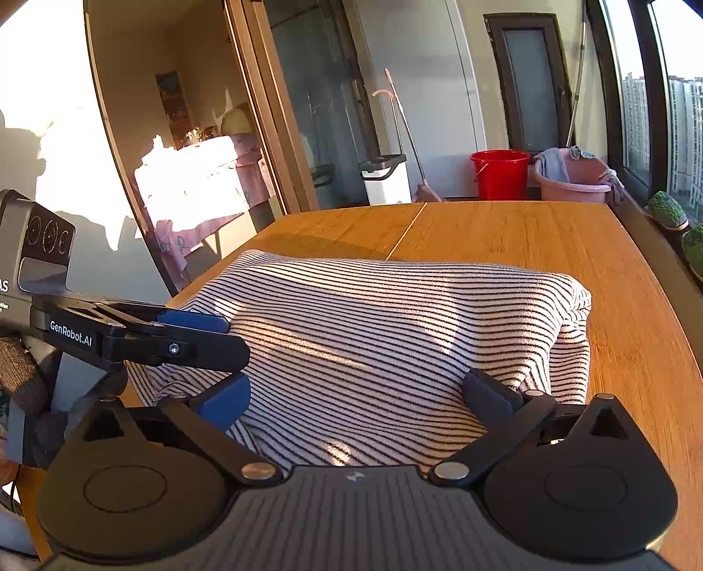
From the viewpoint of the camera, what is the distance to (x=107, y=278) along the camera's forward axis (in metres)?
0.658

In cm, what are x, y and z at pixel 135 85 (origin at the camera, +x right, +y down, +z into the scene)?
(-261.6, -250.1, 254.4)

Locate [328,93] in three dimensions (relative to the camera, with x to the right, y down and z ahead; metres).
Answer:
(-0.180, -1.313, 1.791)

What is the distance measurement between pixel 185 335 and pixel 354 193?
2.035m

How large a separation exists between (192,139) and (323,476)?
4.449 meters

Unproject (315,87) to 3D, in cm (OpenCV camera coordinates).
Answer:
(-27.3, -137.7, 179.7)

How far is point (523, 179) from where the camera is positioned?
1554mm

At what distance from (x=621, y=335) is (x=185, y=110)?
463.0cm

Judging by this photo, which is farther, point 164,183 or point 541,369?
point 164,183

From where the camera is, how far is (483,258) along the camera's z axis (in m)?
0.296

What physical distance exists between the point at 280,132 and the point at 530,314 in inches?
57.46

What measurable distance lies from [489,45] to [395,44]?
1.936 ft

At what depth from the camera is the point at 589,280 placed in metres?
0.232

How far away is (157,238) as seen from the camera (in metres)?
1.350

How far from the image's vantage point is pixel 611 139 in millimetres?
1333

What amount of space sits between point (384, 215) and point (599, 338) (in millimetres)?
348

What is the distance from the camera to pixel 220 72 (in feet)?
9.355

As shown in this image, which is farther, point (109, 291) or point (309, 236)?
point (109, 291)

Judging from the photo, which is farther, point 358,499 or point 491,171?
point 491,171

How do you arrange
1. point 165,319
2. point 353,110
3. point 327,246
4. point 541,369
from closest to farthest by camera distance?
point 541,369 < point 165,319 < point 327,246 < point 353,110

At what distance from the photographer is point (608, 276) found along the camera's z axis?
0.229 m

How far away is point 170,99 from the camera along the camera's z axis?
3037 mm

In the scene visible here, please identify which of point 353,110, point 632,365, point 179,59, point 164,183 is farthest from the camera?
point 179,59
